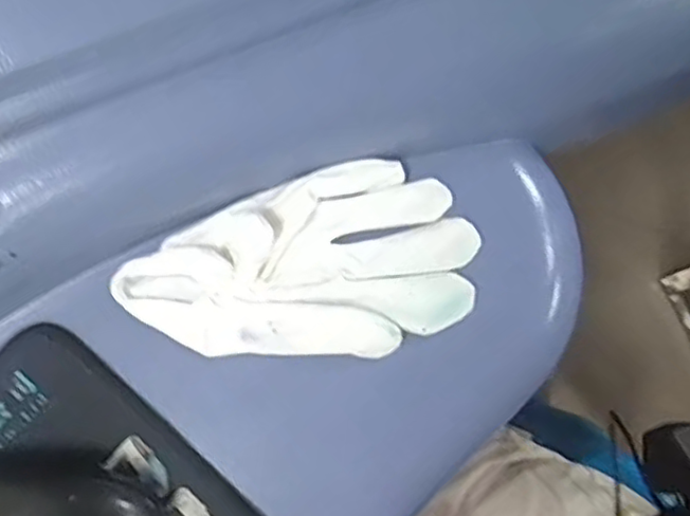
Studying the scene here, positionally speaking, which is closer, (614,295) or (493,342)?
(493,342)

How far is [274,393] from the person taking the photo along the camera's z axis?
31.5cm

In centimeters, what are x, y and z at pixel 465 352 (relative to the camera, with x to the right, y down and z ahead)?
(5.6, 4.4, 32.6)

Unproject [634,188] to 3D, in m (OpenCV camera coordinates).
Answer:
(0.474, -0.113, 1.138)

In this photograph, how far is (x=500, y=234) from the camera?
1.100 feet

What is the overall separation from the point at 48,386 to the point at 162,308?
0.204ft

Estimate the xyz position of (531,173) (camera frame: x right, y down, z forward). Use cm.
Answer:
(9.5, -4.3, 35.4)

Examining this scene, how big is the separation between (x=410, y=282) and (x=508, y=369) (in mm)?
66

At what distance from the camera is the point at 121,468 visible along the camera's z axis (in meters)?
0.307

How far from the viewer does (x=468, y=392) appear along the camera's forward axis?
1.078 ft

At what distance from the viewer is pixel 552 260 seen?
13.69 inches

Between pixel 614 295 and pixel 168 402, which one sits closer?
pixel 168 402

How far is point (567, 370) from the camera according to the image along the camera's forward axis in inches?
43.78

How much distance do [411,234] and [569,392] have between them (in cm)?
87.4

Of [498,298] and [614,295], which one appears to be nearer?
[498,298]

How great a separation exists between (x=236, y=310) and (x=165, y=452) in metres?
0.070

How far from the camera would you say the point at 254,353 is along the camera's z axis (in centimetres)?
31.6

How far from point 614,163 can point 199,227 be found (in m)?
0.976

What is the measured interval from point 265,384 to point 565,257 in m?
0.163

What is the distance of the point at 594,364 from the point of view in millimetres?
1108

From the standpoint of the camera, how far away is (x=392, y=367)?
0.319 metres
